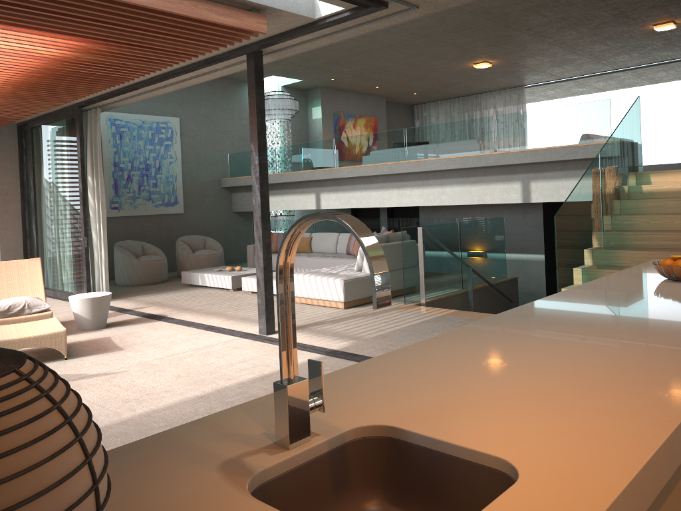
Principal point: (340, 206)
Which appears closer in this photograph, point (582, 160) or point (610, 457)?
point (610, 457)

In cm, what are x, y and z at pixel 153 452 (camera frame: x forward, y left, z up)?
(111, 35, -47)

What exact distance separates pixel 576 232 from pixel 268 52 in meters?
3.76

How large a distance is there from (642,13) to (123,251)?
9.91 m

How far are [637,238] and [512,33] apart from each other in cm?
565

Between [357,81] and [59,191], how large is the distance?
783cm

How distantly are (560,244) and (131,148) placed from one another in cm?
887

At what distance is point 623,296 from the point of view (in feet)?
8.18

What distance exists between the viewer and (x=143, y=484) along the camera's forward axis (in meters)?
0.98

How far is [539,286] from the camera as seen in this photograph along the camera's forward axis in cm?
1036

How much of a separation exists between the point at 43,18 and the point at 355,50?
26.2 feet

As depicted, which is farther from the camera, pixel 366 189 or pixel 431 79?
pixel 431 79

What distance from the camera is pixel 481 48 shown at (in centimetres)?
1186

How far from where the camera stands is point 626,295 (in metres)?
2.52

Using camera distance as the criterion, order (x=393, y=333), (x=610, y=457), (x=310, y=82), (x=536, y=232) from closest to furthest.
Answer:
(x=610, y=457) → (x=393, y=333) → (x=536, y=232) → (x=310, y=82)

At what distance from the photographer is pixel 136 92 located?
804cm

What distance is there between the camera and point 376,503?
1176 mm

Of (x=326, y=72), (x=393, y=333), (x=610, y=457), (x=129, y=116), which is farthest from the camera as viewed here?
(x=326, y=72)

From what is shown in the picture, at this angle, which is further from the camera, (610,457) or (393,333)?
(393,333)

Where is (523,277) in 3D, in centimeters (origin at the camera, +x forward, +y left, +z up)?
(1055, -329, -129)

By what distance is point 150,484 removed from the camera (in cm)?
98

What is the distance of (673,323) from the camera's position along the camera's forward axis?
1.96 m

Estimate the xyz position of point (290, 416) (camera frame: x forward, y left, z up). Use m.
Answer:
(1.10, 0.09, -0.39)
